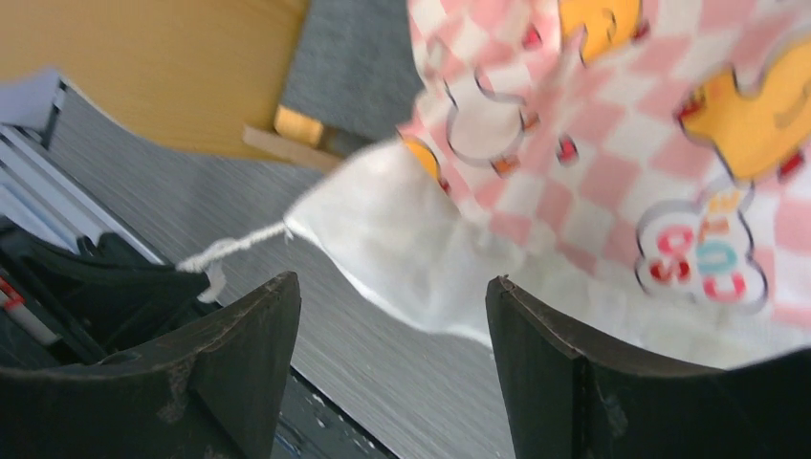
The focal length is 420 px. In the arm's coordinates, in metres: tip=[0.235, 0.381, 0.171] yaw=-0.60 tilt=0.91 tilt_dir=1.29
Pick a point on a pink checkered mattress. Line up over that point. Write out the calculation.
Pink checkered mattress: at (612, 143)
Going straight down, the gripper lands at: (430, 271)
Error right in the image ≈ 0.072 m
Error up in the image ≈ 0.048 m
Image right, in the arm's axes = (cos(yaw), sin(yaw)) = (cos(-0.60), sin(-0.60)) = (0.825, -0.565)
Image up, in the arm's axes = (-sin(yaw), cos(yaw)) = (0.565, 0.825)
Move = error right · image right + error up · image up = 0.072 · (0.825, -0.565) + 0.048 · (0.565, 0.825) = (0.087, -0.001) m
Goal = tip + move = (0.235, 0.381) + (0.087, -0.001) = (0.322, 0.380) m
Length of the move = √(0.087² + (-0.001)²) = 0.087 m
Lined up before the move (within 0.02 m)? 0.087 ≥ 0.02, so no
